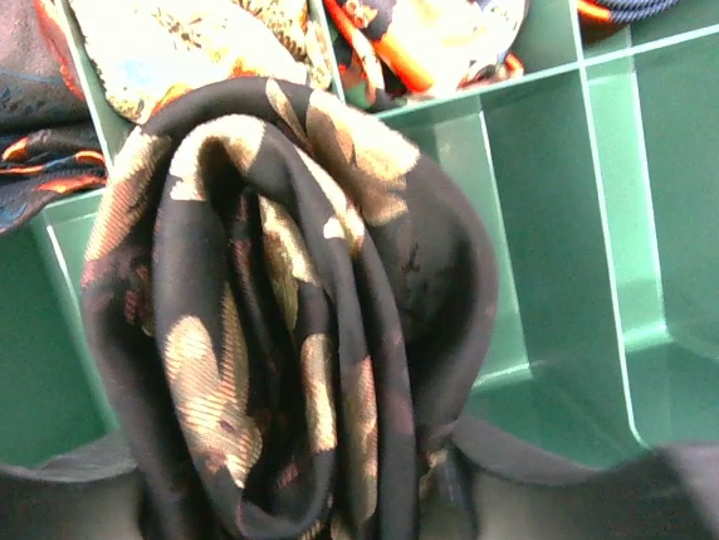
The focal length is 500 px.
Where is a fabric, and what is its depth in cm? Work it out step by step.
Pixel: (287, 263)
Edges: (87, 333), (489, 335)
Apparent size = sqrt((489 - 87)^2 + (335 - 333)^2) = 402 px
Real size: about 5.6 cm
Depth = focal length * real size / apparent size = 500 * 5.6 / 402 = 7.0 cm
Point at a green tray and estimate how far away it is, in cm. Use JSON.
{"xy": [583, 157], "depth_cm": 13.0}
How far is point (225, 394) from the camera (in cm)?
6.4
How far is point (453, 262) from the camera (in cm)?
7.5
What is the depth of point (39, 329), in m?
0.176
